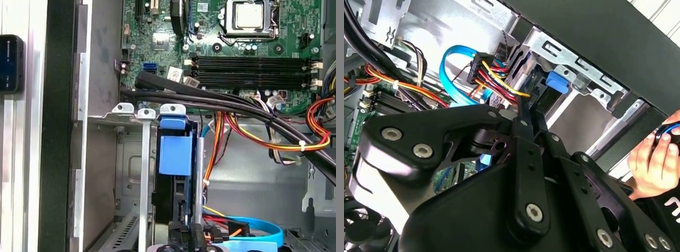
Which of the two, point (257, 88) or point (149, 156), is further from the camera?
Options: point (257, 88) | point (149, 156)
Answer: point (257, 88)
Next, the distance between point (149, 156) and the disk near (175, 156).
Answer: 1.9 cm
Estimate the camera's range to the disk near (175, 156).
Options: 30.0 cm | 16.4 cm | 4.9 cm | 9.0 cm
Answer: 16.4 cm
How much more distant than point (155, 115) is point (282, 180)?
Options: 7.4 cm | 3.8 cm | 14.3 cm
Answer: 14.3 cm
Pick the nearer of point (216, 166) and point (43, 213).
Options: point (216, 166) | point (43, 213)
Answer: point (43, 213)
